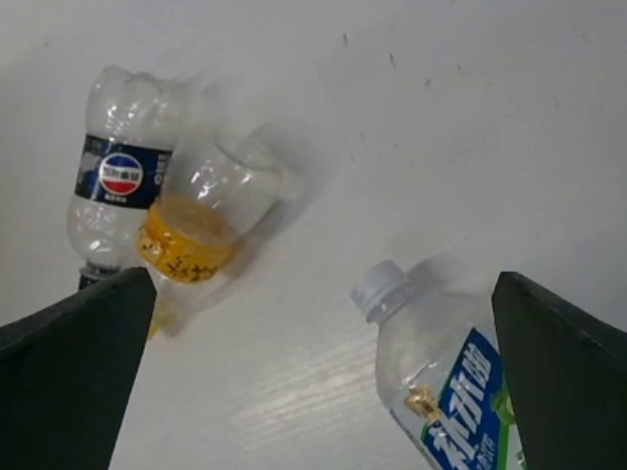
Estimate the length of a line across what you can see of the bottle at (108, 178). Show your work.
Real size ≈ 5.1 cm
Edges: (77, 173), (158, 188)
Size in pixels = √((158 - 77)² + (188 - 173)²) = 82 px
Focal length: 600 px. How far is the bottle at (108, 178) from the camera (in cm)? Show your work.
Distance = focal length · real size / size in pixels = 600 · 5.1 / 82 = 37.3 cm
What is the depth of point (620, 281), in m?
0.302
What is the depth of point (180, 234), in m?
0.349
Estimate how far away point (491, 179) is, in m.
0.336
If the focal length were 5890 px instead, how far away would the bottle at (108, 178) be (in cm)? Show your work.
Distance = focal length · real size / size in pixels = 5890 · 5.1 / 82 = 366.3 cm
